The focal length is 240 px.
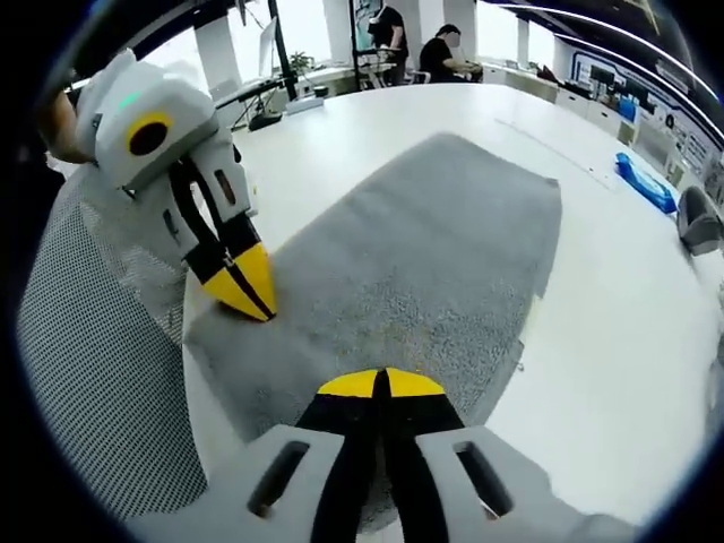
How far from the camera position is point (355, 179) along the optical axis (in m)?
0.257

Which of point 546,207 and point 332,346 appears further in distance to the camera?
point 546,207

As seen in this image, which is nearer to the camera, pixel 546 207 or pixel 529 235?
pixel 529 235

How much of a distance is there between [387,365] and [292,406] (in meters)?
0.063

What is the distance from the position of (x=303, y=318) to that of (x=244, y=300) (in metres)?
0.042

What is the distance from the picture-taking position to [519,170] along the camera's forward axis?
0.808 feet

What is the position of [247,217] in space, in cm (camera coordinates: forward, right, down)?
(13.6, -8.1, -3.0)

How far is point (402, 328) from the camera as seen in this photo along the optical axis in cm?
14.2

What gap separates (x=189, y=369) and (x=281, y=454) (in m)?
0.156

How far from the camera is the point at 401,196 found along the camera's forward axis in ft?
0.734

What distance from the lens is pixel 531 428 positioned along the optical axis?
91mm

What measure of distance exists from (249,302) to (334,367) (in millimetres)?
69

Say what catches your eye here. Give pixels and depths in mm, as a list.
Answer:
- towel [385,249]: 184 mm

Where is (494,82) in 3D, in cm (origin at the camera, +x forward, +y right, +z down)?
(211.1, 154.7, -235.0)

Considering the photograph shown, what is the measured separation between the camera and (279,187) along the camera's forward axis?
10.71 inches

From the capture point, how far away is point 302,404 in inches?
4.64

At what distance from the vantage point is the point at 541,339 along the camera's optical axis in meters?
0.123

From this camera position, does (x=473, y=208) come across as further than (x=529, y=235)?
Yes
